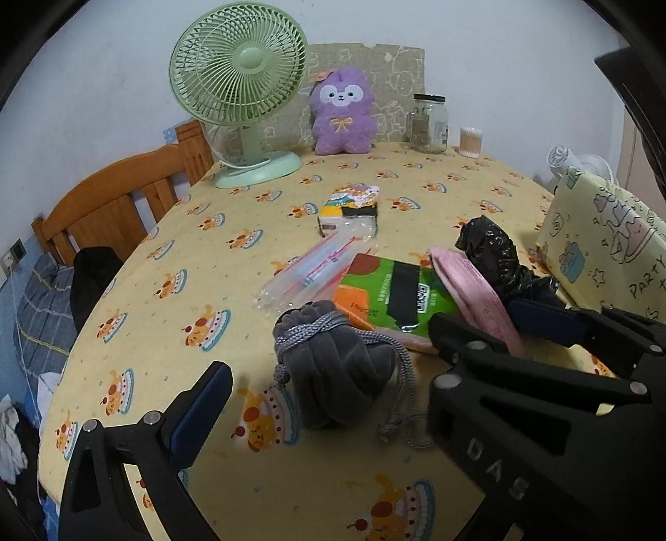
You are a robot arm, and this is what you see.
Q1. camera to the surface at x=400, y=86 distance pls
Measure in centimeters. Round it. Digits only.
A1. 46

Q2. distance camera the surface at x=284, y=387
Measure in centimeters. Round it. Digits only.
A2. 13

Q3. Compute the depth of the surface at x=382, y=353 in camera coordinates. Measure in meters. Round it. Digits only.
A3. 0.12

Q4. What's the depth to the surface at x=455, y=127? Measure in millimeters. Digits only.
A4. 533

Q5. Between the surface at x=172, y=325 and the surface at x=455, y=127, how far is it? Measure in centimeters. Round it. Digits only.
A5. 74

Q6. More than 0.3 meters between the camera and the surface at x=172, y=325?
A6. No.

